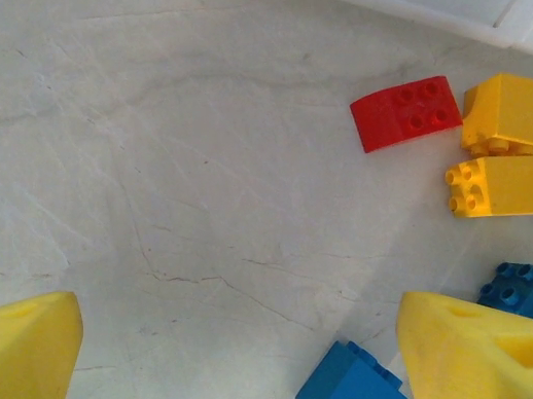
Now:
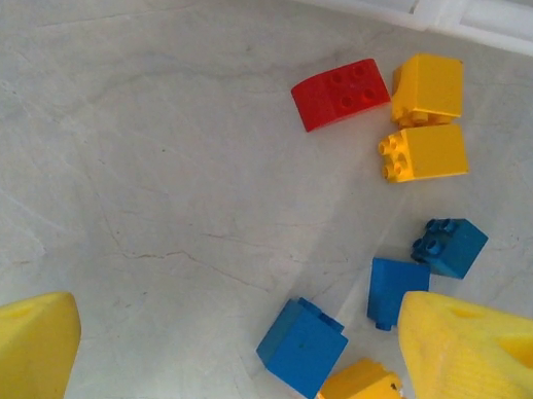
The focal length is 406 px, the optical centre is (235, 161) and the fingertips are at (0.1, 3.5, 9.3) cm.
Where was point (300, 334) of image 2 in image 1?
[351, 387]
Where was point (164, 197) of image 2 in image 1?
[202, 215]
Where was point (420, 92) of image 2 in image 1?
[502, 116]
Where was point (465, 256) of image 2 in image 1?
out of view
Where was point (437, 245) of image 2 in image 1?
[515, 295]
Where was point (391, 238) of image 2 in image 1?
[455, 280]
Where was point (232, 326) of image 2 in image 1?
[269, 367]
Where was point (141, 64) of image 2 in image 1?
[187, 65]
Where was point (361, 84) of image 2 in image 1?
[433, 104]
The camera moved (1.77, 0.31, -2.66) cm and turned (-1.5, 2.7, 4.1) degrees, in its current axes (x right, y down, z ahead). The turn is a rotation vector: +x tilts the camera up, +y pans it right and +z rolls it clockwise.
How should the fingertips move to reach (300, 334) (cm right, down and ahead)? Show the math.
Same point in image 1: (351, 387)
Lens distortion: small
Without the rotation = (351, 387) rotated by (1.5, -2.7, -4.1) degrees = (344, 363)
Disparity in x = 344 - 300 = 44 px
Pixels from centre = 344 - 235 = 109 px
Depth = (focal length × move right - pixels from centre × move ahead) / disparity = (406 × 1.77 - 109 × (-2.66)) / 44 = (718.62 - (-289.94)) / 44 = 1008.56 / 44 = 22.9 cm
Right of the camera = (x - centre x) × depth / focal length = (300 - 235) × 22.9 / 406 = 3.7 cm
Down from the camera = (y - centre y) × depth / focal length = (334 - 161) × 22.9 / 406 = 9.8 cm
Offset = (right, down, depth) - fingertips = (3.7, 9.8, 22.9) - (0.1, 3.5, 9.3) = (3.6, 6.3, 13.6) cm
Is that point where the fingertips would close? no
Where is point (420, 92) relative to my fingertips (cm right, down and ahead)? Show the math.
Same point in image 1: (502, 116)
Lens distortion: small
Without the rotation = (502, 116) rotated by (1.5, -2.7, -4.1) degrees = (472, 89)
Disparity in x = 472 - 420 = 52 px
Pixels from centre = 472 - 235 = 237 px
Depth = (focal length × move right - pixels from centre × move ahead) / disparity = (406 × 1.77 - 237 × (-2.66)) / 52 = (718.62 - (-630.42)) / 52 = 1349.04 / 52 = 25.9 cm
Right of the camera = (x - centre x) × depth / focal length = (420 - 235) × 25.9 / 406 = 11.8 cm
Down from the camera = (y - centre y) × depth / focal length = (92 - 161) × 25.9 / 406 = -4.4 cm
Offset = (right, down, depth) - fingertips = (11.8, -4.4, 25.9) - (0.1, 3.5, 9.3) = (11.7, -7.9, 16.6) cm
Is that point where the fingertips would close? no
